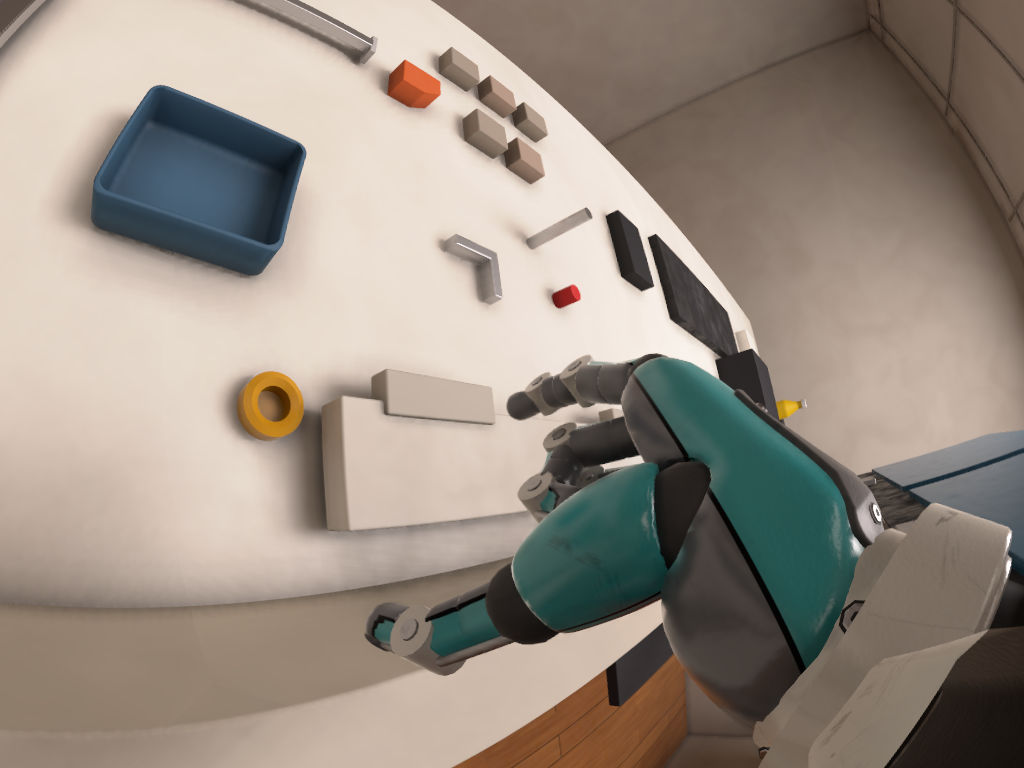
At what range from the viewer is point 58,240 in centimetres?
15.1

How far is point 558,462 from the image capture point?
0.348ft

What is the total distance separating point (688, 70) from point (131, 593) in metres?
4.063

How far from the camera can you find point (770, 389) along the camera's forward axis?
1283 mm

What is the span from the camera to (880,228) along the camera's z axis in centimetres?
209.1

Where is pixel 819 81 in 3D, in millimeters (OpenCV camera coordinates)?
(2432, -2393, 2324)

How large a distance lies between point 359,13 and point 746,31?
11.662ft

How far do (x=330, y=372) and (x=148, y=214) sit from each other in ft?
0.533

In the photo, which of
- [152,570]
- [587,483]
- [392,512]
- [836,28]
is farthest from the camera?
[836,28]

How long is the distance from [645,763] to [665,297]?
2774 mm

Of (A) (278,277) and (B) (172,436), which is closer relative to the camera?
(B) (172,436)

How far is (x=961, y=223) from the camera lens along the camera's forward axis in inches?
65.86

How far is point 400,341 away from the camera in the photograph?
346 millimetres

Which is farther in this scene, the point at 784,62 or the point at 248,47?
the point at 784,62

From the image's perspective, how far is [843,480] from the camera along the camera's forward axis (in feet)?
0.141

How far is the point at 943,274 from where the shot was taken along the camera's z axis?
1788mm

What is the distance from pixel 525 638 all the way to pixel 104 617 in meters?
0.208

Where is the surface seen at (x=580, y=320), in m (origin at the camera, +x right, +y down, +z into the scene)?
(0.093, -0.086, 0.594)

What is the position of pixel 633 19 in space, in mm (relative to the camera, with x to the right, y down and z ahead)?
(864, -2593, 2322)

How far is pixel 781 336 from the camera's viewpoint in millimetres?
2543

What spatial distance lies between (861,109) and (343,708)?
3.959 meters

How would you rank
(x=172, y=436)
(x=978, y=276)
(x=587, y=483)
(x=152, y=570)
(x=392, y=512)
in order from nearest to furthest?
1. (x=587, y=483)
2. (x=152, y=570)
3. (x=172, y=436)
4. (x=392, y=512)
5. (x=978, y=276)

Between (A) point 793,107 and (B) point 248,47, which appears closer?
(B) point 248,47
